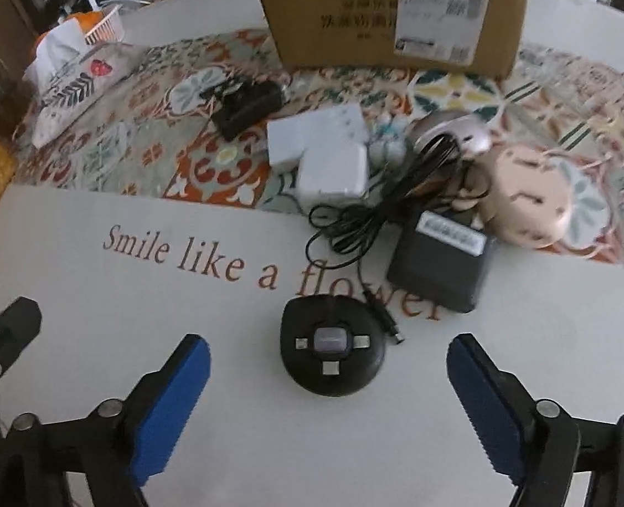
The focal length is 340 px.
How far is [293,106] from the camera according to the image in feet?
0.96

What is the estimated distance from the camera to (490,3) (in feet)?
0.64

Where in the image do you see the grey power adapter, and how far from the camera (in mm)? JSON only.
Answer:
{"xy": [439, 261], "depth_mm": 171}

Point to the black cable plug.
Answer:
[386, 324]

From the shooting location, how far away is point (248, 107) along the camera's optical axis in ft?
0.90

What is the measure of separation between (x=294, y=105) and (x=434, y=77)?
137 millimetres

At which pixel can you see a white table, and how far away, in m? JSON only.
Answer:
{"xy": [223, 429], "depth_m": 0.181}

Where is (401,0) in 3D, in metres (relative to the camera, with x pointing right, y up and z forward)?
(0.073, 0.212, 0.222)

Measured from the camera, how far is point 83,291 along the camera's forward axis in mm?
249

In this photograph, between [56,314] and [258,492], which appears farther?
[56,314]

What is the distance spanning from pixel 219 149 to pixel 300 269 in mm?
144

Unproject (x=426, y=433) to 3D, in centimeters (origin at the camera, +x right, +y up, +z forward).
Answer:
(6.1, -9.8, 15.9)

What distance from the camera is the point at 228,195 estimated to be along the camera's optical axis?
0.26 m

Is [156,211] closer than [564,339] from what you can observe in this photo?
No

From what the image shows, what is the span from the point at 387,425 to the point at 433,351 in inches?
1.93

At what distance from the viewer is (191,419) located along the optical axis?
0.19m

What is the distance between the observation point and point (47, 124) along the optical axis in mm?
357

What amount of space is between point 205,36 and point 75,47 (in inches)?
8.50

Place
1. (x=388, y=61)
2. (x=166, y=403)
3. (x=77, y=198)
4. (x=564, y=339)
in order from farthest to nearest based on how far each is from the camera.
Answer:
(x=77, y=198), (x=388, y=61), (x=564, y=339), (x=166, y=403)

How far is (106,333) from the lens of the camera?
0.743ft
